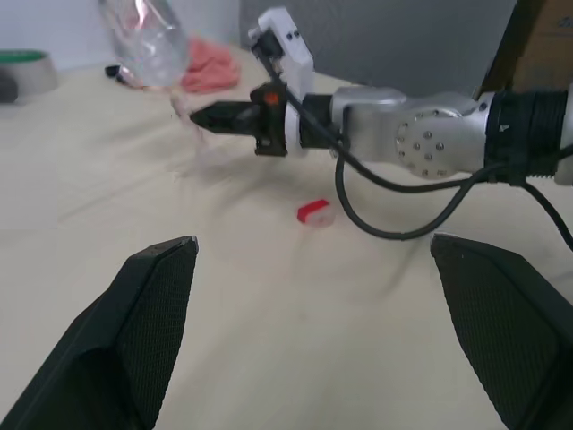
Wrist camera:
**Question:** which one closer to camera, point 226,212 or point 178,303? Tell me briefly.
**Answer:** It's point 178,303.

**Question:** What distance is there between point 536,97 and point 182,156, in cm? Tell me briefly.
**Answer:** About 33.0 centimetres, straight-line.

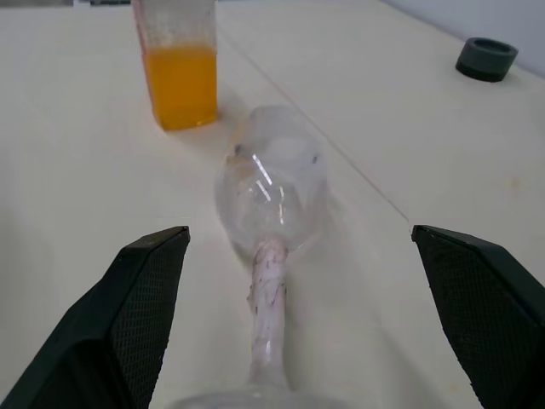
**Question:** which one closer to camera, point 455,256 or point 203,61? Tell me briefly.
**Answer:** It's point 455,256.

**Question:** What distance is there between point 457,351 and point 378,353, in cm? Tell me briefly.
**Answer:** About 9.4 centimetres, straight-line.

